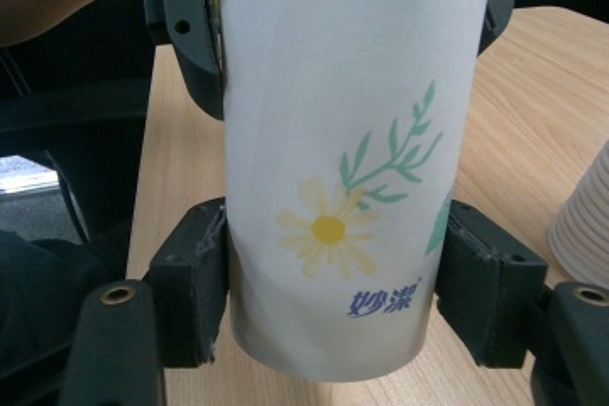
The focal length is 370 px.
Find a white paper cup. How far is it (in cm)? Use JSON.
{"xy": [349, 71], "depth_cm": 5.9}
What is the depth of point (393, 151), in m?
0.06
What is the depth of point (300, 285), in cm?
7.3
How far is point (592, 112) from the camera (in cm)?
32.3
